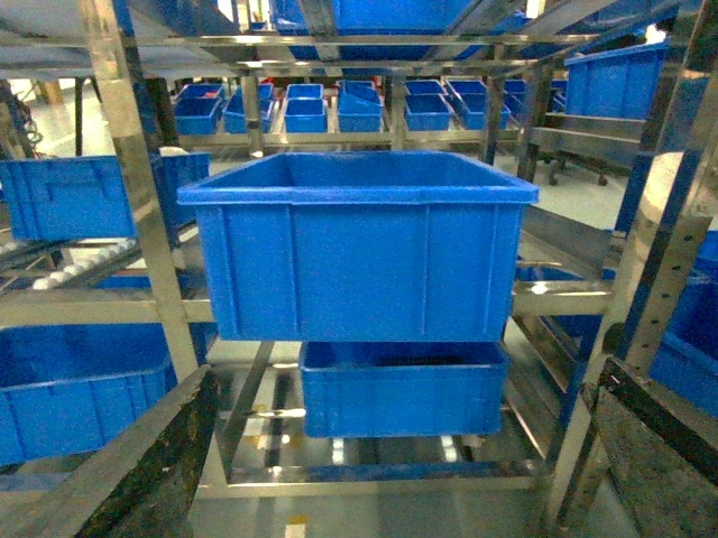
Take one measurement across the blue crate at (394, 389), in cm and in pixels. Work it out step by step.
True size ≈ 40.2 cm
Opposite edges: (303, 389), (501, 391)
Size in the image = √((501 - 303)² + (391 - 389)²) = 198 px
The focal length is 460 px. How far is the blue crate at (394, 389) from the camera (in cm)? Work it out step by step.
Depth = focal length · true size / size in the image = 460 · 40.2 / 198 = 93.4 cm
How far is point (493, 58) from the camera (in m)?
1.00
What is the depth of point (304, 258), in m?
0.47
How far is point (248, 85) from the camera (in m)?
1.21
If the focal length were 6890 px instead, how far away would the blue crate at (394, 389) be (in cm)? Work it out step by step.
Depth = focal length · true size / size in the image = 6890 · 40.2 / 198 = 1398.9 cm
